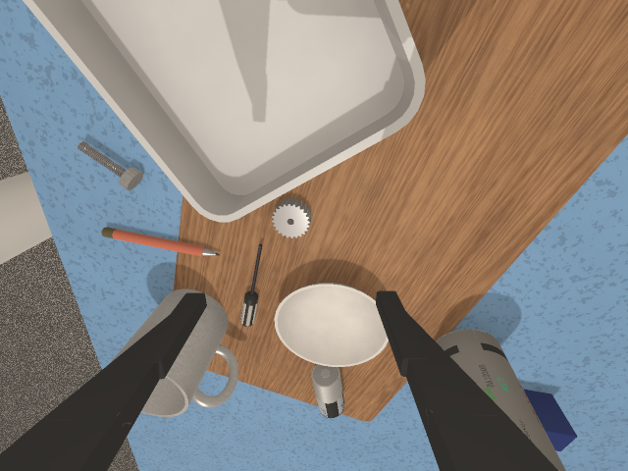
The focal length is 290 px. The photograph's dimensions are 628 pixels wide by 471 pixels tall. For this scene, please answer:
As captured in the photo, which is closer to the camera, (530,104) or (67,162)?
(530,104)

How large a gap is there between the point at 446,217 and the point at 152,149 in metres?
0.225

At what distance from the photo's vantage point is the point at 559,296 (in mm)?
258

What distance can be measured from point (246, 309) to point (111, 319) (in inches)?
7.71

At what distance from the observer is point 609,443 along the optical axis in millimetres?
352

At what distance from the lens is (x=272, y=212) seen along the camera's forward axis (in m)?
0.252

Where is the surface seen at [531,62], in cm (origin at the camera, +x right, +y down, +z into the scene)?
(13.5, -10.7, 17.7)

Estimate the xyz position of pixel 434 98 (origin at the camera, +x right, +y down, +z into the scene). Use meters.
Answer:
(0.081, -0.093, 0.193)

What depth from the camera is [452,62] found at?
7.16 inches

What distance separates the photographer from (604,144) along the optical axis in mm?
194

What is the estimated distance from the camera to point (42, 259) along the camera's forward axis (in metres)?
1.575

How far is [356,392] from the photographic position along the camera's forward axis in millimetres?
364

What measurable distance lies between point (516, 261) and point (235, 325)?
290 millimetres

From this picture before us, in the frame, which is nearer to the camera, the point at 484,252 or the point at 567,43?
the point at 567,43

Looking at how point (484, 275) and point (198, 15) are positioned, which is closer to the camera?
point (198, 15)

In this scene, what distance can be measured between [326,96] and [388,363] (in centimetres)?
28.8

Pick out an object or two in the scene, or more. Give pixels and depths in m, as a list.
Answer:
- bowl [331,325]: 0.306 m
- mug [189,359]: 0.258 m
- gear [293,212]: 0.234 m
- battery [328,391]: 0.317 m
- screwdriver [250,298]: 0.289 m
- bolt [126,177]: 0.235 m

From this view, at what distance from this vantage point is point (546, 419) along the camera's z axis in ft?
0.971
